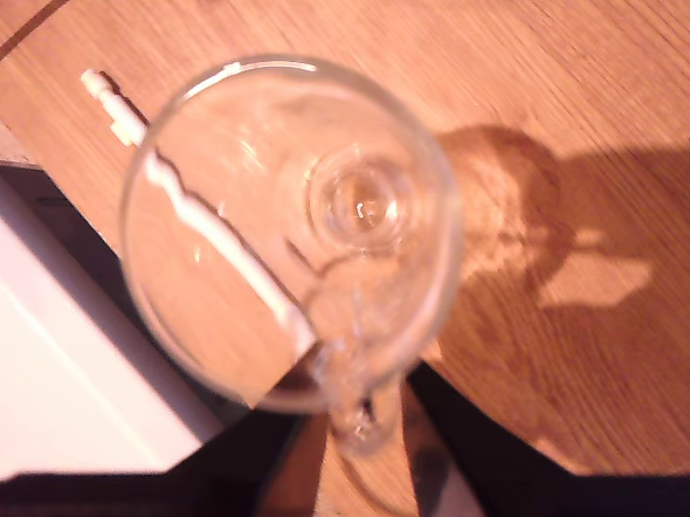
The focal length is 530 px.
(1) How far is the point at 459,117 from me, looking through this camera, in centimetres?
Solution: 18.9 centimeters
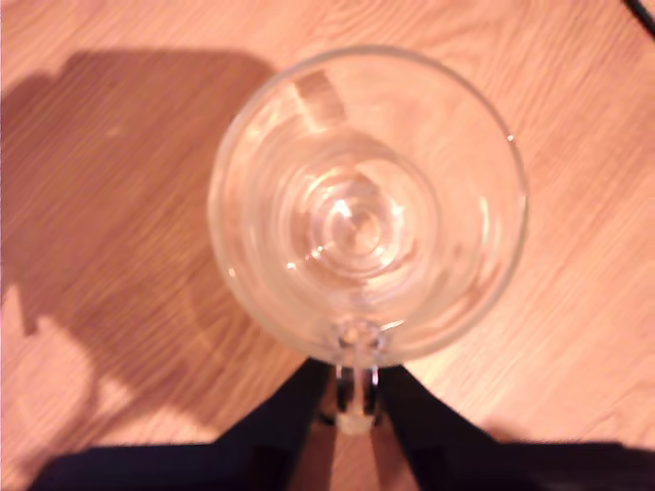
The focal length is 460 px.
(2) How far is the point at 615,65 from me, looking through this camera, in centimetres?
Solution: 21.3 centimeters
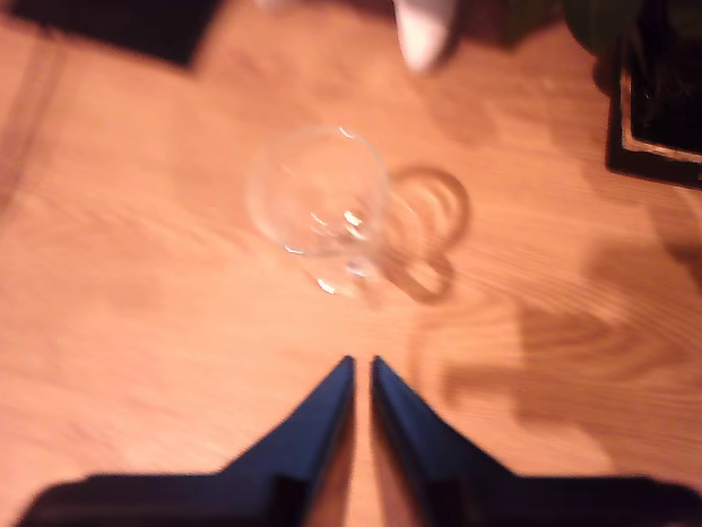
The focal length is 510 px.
(3) How far is the point at 622,226 from me, looking through this camera, in centimetres?
Solution: 32.6 centimeters
